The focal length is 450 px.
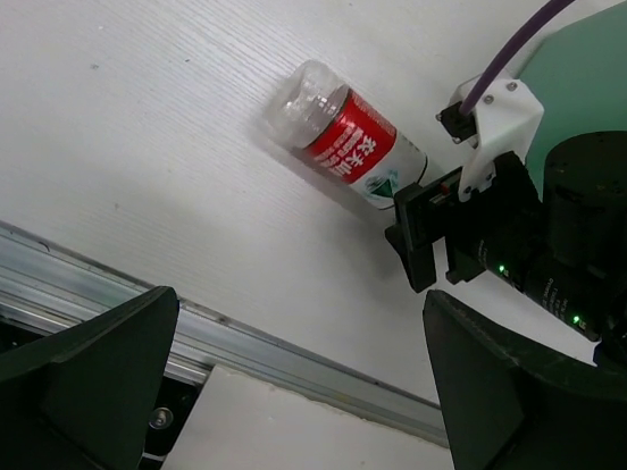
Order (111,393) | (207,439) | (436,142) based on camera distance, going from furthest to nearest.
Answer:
(436,142) → (207,439) → (111,393)

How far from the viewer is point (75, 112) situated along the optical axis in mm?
332

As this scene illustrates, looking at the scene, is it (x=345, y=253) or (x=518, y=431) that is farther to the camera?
(x=345, y=253)

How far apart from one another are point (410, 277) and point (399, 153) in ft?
0.327

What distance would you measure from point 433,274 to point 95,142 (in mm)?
284

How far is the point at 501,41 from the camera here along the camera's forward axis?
44.4 centimetres

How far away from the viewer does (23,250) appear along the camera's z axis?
13.18 inches

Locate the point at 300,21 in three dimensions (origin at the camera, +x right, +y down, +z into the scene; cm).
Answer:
(-1.1, -18.0, 37.7)

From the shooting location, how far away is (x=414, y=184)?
0.325 metres

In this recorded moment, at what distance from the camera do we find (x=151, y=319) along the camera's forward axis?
4.93 inches

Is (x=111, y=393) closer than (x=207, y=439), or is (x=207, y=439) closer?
(x=111, y=393)

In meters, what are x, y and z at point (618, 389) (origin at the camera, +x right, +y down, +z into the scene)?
(0.046, 0.023, 0.066)

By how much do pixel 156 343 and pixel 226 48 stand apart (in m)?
0.295

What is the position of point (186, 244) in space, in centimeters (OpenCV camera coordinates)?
(-10.6, 0.8, 37.2)

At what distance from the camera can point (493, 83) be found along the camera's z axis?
27.7 centimetres

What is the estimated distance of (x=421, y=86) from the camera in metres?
0.423

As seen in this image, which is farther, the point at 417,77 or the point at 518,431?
the point at 417,77

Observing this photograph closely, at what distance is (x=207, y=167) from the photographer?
0.369m

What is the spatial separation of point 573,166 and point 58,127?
1.113ft

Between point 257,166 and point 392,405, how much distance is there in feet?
0.936

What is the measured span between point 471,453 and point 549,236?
0.581 feet

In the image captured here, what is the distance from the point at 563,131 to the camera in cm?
36.2

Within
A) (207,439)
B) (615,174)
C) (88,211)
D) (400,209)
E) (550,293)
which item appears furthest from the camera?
(207,439)
